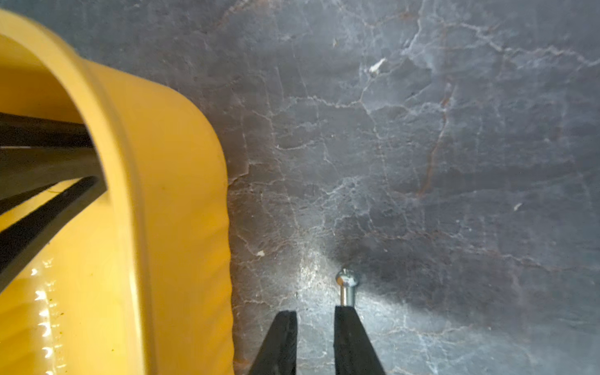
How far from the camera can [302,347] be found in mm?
139

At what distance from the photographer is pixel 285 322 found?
0.295ft

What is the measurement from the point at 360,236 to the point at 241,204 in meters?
0.059

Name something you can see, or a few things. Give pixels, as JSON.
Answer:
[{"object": "box", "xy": [167, 193]}]

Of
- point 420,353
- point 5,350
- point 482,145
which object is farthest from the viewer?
point 5,350

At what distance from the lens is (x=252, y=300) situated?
5.64 inches

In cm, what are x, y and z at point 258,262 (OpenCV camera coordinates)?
(-2.0, 3.4, 13.9)

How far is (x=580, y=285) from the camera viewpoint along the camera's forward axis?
0.324ft

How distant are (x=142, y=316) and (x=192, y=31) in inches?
4.55

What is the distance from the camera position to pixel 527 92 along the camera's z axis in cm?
9.4

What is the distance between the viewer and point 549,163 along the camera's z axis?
0.096 meters

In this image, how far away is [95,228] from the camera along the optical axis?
0.164 m

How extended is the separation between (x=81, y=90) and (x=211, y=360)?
0.319ft

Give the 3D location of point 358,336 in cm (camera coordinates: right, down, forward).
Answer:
(1.7, 4.1, 8.1)

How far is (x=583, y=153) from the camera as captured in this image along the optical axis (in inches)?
3.62

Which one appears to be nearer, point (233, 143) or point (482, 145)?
point (482, 145)

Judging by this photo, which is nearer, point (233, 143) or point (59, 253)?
point (233, 143)

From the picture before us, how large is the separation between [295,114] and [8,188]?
4.14 inches
